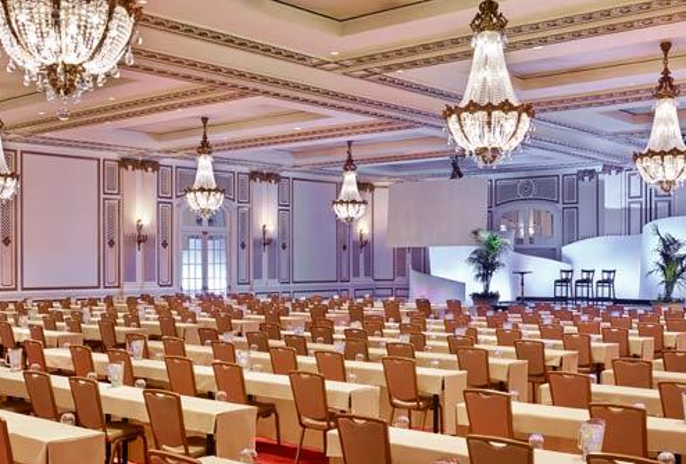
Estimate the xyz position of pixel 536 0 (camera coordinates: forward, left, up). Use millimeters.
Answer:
(9775, -2064, 2462)

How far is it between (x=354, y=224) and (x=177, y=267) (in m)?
7.25

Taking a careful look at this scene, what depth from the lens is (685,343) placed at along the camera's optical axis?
495 inches

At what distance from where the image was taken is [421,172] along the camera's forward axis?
96.5 ft

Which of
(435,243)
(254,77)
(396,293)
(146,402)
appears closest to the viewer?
(146,402)

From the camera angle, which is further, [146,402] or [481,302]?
[481,302]

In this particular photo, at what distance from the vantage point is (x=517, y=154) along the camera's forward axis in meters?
23.2

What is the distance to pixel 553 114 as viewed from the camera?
16858 mm

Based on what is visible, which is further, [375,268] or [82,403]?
[375,268]

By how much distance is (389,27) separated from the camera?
10.9 meters

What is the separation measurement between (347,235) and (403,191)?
17.6 feet

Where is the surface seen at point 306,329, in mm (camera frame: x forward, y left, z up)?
(14116, 584, -1551)

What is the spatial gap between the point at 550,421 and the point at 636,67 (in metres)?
8.79

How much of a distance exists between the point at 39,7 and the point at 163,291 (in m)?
18.5

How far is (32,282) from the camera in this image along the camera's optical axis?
2026 cm

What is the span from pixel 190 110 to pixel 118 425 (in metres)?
10.4

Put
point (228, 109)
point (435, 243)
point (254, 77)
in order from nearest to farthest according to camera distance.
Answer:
point (254, 77), point (228, 109), point (435, 243)

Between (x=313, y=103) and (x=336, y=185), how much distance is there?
13336mm

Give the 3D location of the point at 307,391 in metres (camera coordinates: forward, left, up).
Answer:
(7.36, 0.29, -1.31)

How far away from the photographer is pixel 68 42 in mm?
5144

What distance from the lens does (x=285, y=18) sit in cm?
1052

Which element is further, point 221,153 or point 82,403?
point 221,153

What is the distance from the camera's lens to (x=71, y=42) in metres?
5.16
